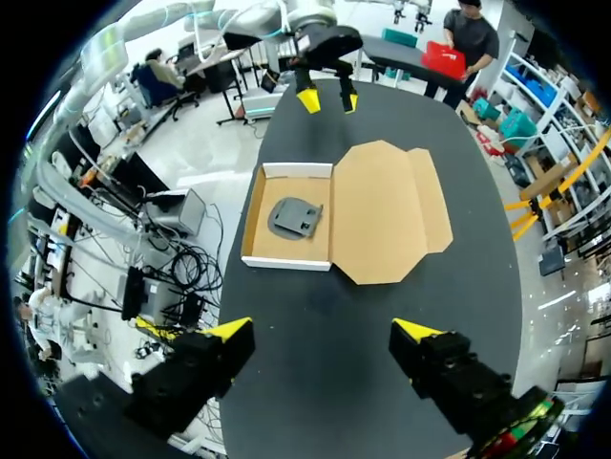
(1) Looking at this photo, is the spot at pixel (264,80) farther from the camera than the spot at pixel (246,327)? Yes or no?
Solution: yes
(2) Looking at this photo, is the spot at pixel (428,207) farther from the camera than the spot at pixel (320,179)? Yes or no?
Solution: no
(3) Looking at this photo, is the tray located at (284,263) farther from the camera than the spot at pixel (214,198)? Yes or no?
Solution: no
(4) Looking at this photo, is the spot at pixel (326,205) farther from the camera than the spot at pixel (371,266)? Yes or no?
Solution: yes
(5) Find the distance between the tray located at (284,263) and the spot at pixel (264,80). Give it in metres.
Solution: 1.866
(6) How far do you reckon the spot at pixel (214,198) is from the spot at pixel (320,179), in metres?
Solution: 1.192
